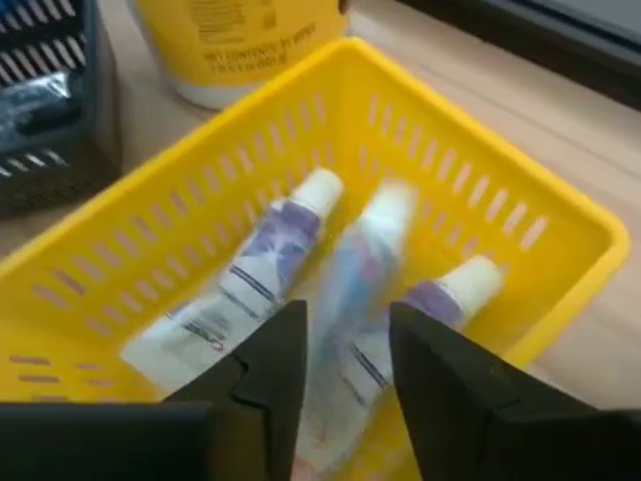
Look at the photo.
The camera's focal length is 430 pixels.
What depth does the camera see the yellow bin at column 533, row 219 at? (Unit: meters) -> about 0.130m
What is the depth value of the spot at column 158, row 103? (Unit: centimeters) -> about 22.3cm
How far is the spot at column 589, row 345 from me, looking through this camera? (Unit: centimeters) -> about 15.5cm
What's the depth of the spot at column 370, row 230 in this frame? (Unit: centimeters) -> about 14.6cm
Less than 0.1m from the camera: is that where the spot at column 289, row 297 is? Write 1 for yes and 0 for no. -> 0
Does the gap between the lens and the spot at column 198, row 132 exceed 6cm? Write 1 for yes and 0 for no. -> 1
